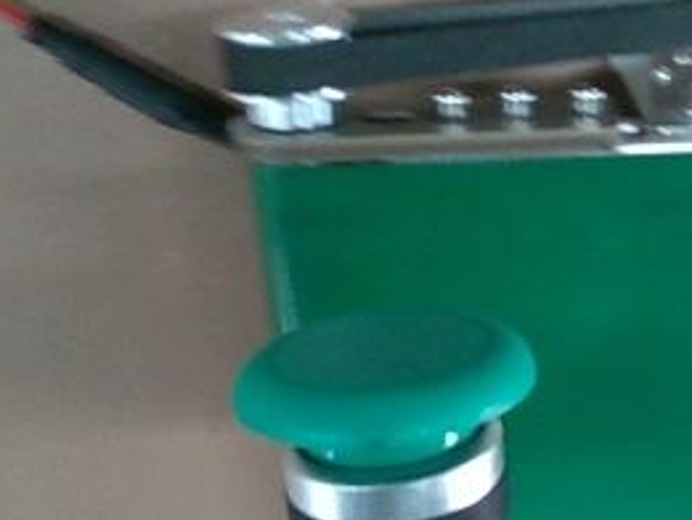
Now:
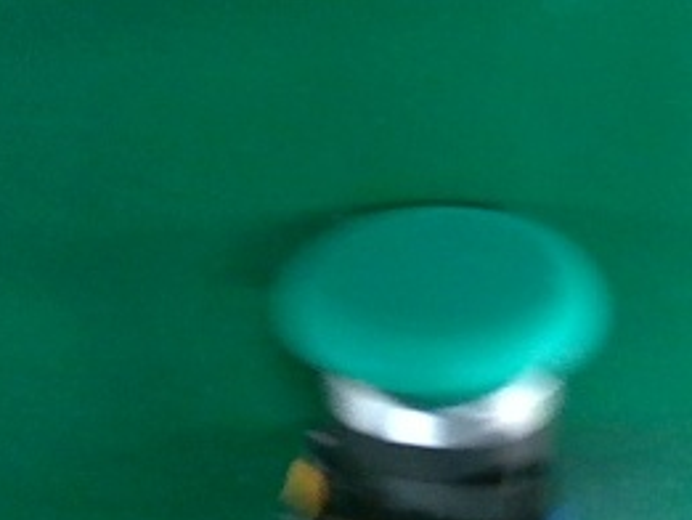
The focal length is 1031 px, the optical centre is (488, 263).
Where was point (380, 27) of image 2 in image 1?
[678, 196]
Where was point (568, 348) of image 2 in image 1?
moved
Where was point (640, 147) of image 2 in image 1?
out of view
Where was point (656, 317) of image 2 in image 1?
out of view
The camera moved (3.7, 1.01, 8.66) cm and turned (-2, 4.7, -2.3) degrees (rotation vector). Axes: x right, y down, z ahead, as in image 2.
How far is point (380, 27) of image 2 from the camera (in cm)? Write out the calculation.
In image 1: (678, 196)
Lens distortion: small
Corrected for the turn = (678, 196) rotated by (2, -4.7, 2.3) degrees = (595, 167)
Disparity in x = 595 − 380 = 215 px
Pixels from centre = 595 − 488 = 107 px
Depth = (focal length × move right − pixels from centre × move ahead) / disparity = (1031 × 3.7 − 107 × 8.66) / 215 = (3814.7 − 926.62) / 215 = 2888.08 / 215 = 13.4 cm
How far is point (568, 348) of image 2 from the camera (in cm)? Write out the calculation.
In image 1: it moved, so can't triangulate
Depth by eye ≈ 14.3 cm
